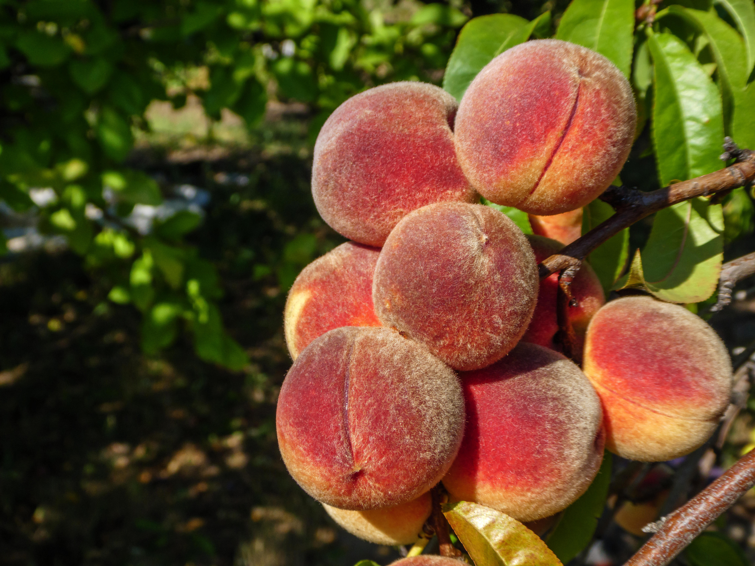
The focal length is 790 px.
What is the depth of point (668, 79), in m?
0.34
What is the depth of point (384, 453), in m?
0.26
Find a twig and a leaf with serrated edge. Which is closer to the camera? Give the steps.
Twig: pixel (442, 525), depth ≈ 29.4 cm
Leaf with serrated edge: pixel (684, 112), depth ≈ 33.7 cm
Compare the depths: 29.4 < 33.7
Closer: twig
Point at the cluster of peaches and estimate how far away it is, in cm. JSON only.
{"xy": [476, 308], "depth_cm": 26.3}
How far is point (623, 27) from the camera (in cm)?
34.0
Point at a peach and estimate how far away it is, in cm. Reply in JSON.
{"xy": [368, 418], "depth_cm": 25.8}
